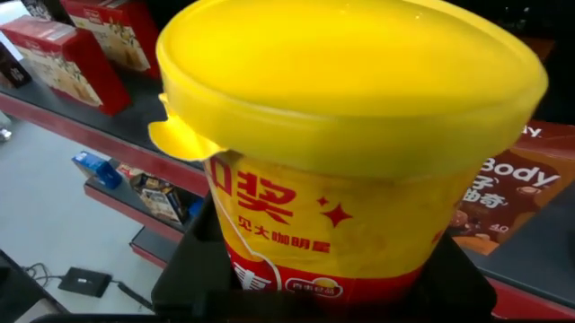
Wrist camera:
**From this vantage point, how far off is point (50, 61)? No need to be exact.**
0.53 m.

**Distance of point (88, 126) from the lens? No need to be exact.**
0.57 m.

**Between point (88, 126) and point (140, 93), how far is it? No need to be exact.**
0.12 m.

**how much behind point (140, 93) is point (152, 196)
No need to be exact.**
0.16 m.

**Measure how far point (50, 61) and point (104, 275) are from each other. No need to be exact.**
1.11 m.

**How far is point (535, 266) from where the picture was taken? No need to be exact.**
0.34 m.

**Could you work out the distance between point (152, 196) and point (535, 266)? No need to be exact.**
0.78 m.

